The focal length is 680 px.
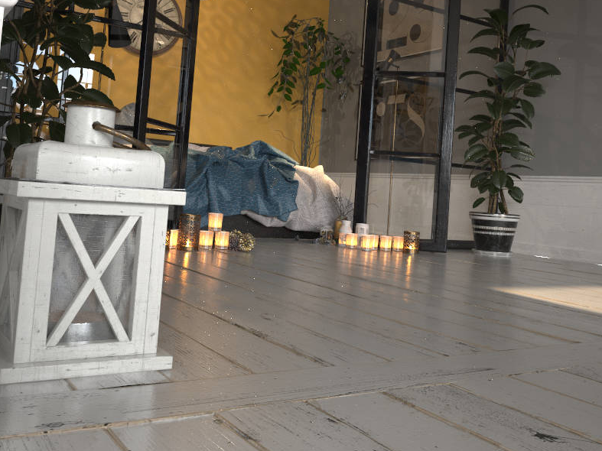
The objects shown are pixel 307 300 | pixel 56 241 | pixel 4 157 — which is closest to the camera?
pixel 56 241

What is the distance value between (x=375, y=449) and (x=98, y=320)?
0.56 metres

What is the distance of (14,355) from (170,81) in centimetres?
274

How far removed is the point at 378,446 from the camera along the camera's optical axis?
0.94 m

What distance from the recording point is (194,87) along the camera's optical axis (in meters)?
6.78

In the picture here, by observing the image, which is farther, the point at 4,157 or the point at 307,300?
the point at 4,157

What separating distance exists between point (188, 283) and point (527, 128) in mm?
3612

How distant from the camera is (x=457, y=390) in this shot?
1248 millimetres

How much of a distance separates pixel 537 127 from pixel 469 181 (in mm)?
657

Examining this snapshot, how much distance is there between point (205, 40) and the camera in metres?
6.80

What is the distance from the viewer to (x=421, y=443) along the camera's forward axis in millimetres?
967

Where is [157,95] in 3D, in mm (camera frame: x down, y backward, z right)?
(-683, -3540, -758)

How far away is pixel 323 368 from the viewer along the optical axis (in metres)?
1.33

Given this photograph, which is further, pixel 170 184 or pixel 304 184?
pixel 304 184

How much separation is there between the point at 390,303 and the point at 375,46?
2.80m

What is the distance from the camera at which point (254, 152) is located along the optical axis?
532 centimetres

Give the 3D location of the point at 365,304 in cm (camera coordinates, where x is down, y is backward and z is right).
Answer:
(25, -217, 20)

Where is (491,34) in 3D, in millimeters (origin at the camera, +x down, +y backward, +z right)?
(-1401, -4816, 1398)

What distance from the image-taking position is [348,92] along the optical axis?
720 cm

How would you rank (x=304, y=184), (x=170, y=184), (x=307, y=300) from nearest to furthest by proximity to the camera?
(x=307, y=300) → (x=170, y=184) → (x=304, y=184)

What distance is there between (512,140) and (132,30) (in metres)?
2.47

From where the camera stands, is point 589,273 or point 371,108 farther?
point 371,108

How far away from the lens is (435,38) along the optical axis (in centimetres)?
451
